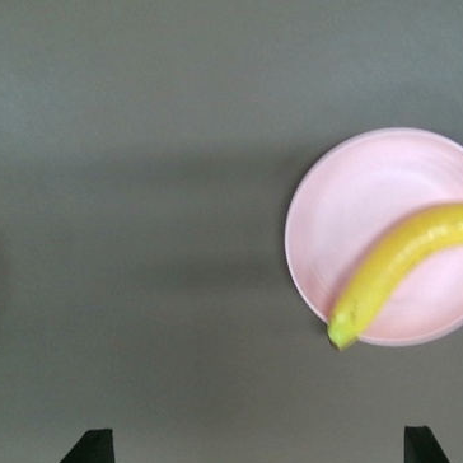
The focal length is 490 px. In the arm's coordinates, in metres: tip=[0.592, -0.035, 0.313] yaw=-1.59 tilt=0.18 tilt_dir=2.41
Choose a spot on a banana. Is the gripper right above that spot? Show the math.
Banana: pixel (445, 225)
Spot straight below the gripper: (315, 238)
Error right in the image ≈ 0.111 m
Error up in the image ≈ 0.018 m
Image right, in the arm's axes = (cos(yaw), sin(yaw)) = (cos(-1.59), sin(-1.59)) = (-0.019, -1.000)
Image up, in the arm's axes = (-sin(yaw), cos(yaw)) = (1.000, -0.019)
Move = error right · image right + error up · image up = 0.111 · (-0.019, -1.000) + 0.018 · (1.000, -0.019) = (0.016, -0.111) m
Goal = tip + move = (0.592, -0.035) + (0.016, -0.111) = (0.608, -0.146) m
Length of the move = √(0.016² + (-0.111)²) = 0.112 m
Lined up (within 0.02 m)? 0.112 ≥ 0.02, so no
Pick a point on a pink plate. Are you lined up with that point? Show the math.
Pink plate: pixel (383, 174)
Spot straight below the gripper: (315, 238)
Error right in the image ≈ 0.061 m
Error up in the image ≈ 0.057 m
Image right, in the arm's axes = (cos(yaw), sin(yaw)) = (cos(-1.59), sin(-1.59)) = (-0.019, -1.000)
Image up, in the arm's axes = (-sin(yaw), cos(yaw)) = (1.000, -0.019)
Move = error right · image right + error up · image up = 0.061 · (-0.019, -1.000) + 0.057 · (1.000, -0.019) = (0.056, -0.062) m
Goal = tip + move = (0.592, -0.035) + (0.056, -0.062) = (0.648, -0.097) m
Length of the move = √(0.056² + (-0.062)²) = 0.084 m
Lined up (within 0.02 m)? 0.084 ≥ 0.02, so no
